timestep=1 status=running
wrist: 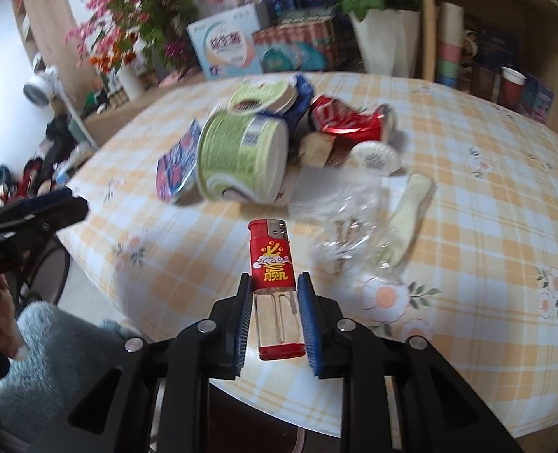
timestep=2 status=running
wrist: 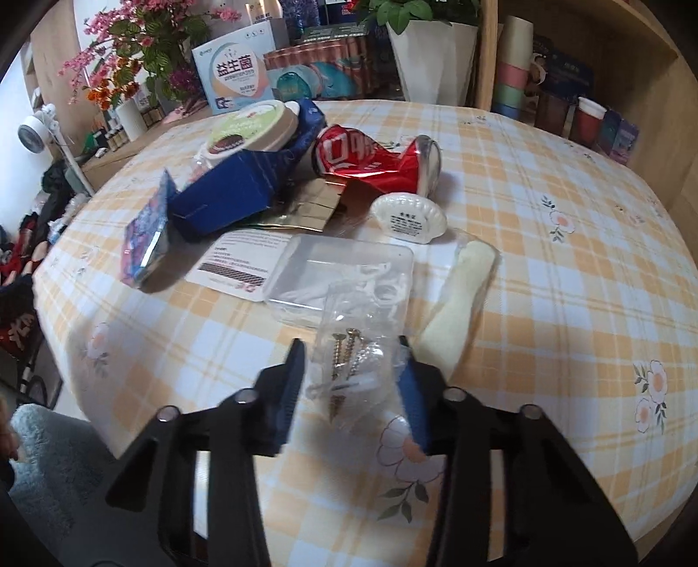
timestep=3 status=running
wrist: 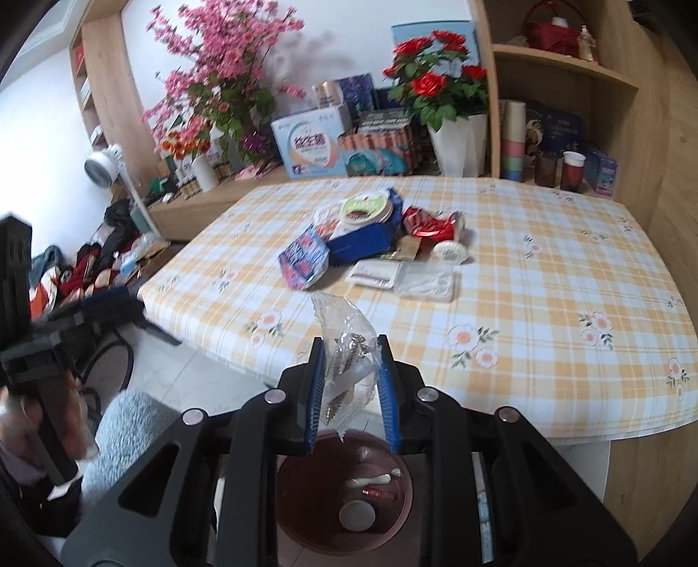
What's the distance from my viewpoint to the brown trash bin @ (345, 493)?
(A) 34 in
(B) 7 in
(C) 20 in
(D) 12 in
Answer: C
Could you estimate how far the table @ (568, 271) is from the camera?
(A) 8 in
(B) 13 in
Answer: B
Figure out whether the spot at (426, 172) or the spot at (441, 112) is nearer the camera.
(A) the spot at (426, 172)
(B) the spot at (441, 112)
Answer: B
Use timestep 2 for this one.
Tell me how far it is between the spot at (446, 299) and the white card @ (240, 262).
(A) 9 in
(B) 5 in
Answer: B
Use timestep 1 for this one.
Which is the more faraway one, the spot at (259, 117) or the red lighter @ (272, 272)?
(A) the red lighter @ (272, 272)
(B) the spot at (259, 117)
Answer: B
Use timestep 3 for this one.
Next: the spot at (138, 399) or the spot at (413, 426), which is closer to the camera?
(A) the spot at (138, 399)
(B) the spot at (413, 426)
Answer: B
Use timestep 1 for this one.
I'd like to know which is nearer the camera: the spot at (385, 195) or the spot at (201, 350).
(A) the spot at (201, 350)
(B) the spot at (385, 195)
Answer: A
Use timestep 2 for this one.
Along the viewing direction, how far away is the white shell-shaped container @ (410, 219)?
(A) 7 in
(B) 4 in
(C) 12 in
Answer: A
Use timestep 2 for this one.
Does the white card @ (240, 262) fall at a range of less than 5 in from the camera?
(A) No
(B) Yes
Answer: A
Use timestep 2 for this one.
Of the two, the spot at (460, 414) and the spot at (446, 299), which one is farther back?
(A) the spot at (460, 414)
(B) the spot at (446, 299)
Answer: B
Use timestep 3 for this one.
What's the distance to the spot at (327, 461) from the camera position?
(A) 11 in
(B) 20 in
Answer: B
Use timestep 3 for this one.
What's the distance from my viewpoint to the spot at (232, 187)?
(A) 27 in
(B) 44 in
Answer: B
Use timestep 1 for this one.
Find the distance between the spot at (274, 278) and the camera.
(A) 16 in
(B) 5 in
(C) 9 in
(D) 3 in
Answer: B
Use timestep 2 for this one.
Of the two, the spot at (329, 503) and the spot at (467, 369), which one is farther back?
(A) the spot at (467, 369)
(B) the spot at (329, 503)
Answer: A
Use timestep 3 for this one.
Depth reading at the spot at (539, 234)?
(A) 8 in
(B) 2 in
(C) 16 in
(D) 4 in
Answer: C
